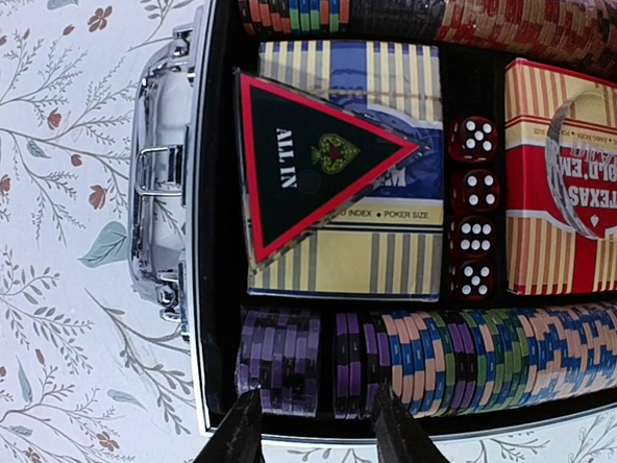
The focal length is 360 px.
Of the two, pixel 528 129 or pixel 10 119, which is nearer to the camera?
pixel 528 129

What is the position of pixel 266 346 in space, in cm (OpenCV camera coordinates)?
(-1.3, 3.6, 10.7)

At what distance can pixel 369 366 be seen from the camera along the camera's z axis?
10.2 cm

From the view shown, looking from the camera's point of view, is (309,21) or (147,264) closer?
(309,21)

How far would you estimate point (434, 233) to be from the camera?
0.11 meters

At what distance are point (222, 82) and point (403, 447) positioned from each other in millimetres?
115

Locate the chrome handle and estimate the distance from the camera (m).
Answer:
(152, 223), 0.147 m

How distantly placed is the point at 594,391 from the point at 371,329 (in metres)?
0.11

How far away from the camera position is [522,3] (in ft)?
0.31

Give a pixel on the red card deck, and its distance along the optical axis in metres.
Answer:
[540, 247], 0.111 metres

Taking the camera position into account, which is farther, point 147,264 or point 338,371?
point 147,264

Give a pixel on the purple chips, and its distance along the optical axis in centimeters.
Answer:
[279,357], 10.5 centimeters

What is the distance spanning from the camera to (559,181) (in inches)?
4.17

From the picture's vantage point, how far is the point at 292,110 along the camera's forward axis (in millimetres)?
104

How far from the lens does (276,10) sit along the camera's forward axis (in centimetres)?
10.7

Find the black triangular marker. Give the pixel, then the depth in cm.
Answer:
[305, 179], 10.5 cm

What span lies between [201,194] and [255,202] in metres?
0.02

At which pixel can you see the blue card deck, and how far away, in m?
(394, 80), 0.110 m

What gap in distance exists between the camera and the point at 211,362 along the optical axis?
115 millimetres

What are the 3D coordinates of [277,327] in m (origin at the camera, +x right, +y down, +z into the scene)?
(-0.010, 0.031, 0.111)

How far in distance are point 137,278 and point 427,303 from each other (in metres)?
0.12

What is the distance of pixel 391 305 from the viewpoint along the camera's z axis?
118mm
